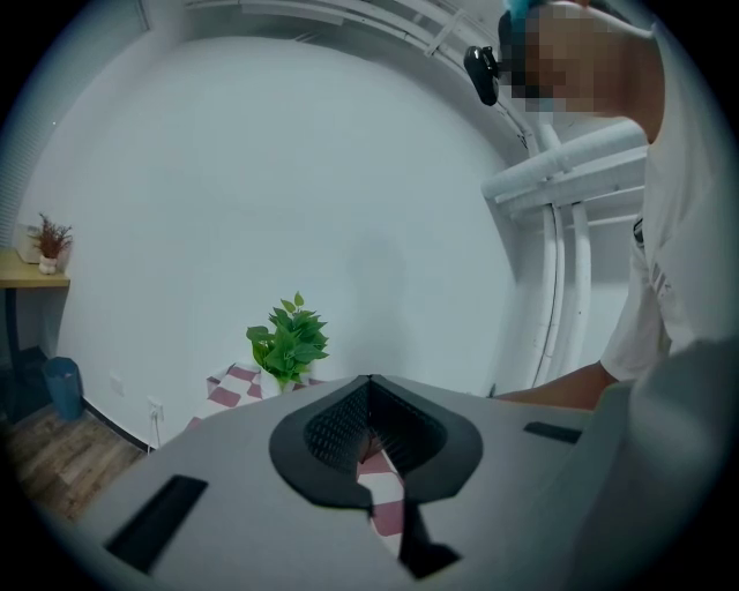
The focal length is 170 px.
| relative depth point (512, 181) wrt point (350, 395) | 638 millimeters |
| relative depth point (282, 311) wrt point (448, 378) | -346 millimeters |
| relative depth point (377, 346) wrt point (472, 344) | -203 millimeters |
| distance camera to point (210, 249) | 469 millimeters |
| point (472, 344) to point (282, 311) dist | 985 millimeters |
